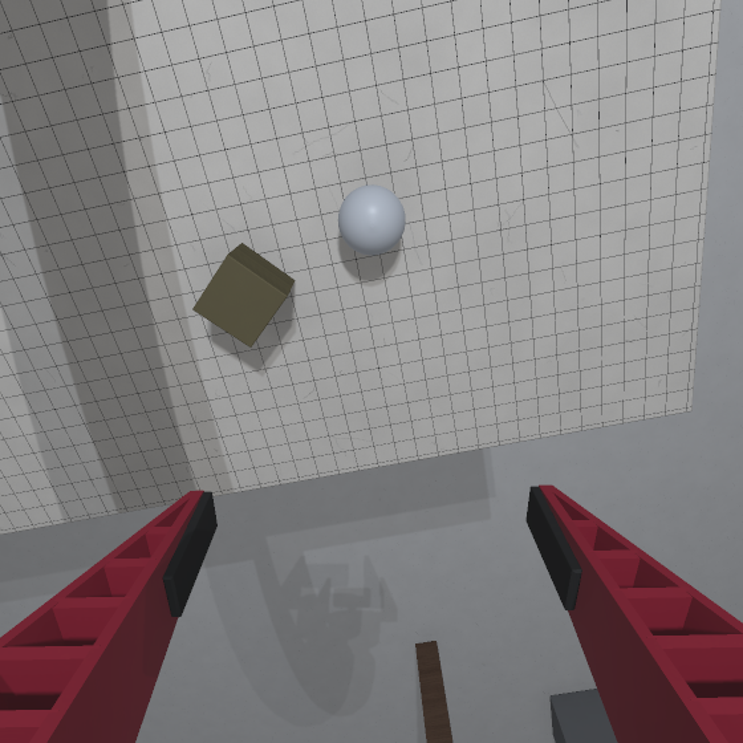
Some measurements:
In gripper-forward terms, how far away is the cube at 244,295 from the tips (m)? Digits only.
0.197
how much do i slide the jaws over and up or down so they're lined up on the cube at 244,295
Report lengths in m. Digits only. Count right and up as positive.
(-0.077, 0.008)
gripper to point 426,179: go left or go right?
right
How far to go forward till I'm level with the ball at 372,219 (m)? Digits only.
0.198
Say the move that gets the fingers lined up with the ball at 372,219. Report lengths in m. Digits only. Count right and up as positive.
(0.002, 0.054)
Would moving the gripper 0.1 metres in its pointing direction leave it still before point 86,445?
yes
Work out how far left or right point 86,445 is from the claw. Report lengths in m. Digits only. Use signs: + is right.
-0.226
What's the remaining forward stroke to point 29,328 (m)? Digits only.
0.238
